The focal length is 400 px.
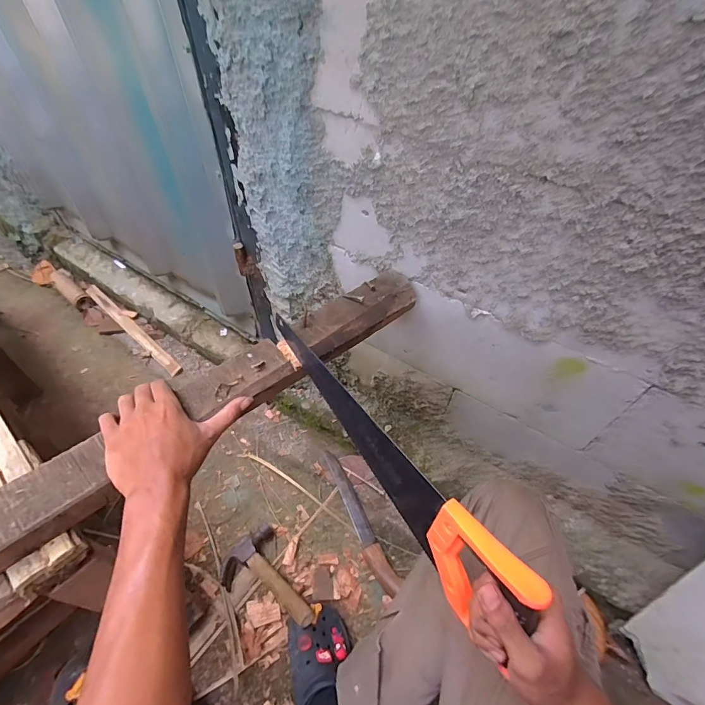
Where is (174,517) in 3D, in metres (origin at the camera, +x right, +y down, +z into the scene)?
(-0.162, 0.151, 0.361)

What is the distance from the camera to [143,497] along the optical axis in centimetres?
36.9

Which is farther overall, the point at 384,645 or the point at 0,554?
the point at 384,645

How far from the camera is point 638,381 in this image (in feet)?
1.653

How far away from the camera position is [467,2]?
1.175 ft

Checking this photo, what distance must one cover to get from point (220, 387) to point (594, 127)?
18.06 inches

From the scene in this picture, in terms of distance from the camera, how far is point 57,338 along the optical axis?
114.6 cm

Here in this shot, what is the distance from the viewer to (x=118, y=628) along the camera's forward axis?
0.289 metres

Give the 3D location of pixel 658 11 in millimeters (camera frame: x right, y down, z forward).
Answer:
(227, -252, 299)

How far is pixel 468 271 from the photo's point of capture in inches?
21.43

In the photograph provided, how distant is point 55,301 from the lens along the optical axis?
1235 mm

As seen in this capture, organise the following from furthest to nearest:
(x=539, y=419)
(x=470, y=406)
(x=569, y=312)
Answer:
(x=470, y=406)
(x=539, y=419)
(x=569, y=312)

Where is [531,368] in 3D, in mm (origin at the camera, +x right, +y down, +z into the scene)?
(269, 25, 596)

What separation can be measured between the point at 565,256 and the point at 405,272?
22.3cm

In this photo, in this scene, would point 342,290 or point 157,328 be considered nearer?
point 342,290

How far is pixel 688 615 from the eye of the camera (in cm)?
57.4

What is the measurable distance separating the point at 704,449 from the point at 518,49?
20.73 inches

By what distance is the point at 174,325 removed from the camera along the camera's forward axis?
1111 mm

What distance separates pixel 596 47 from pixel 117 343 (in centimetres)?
120.2

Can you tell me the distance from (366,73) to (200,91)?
0.287 meters

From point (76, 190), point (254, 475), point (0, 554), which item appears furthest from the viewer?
point (76, 190)

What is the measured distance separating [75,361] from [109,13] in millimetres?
835

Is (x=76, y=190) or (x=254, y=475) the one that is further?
(x=76, y=190)
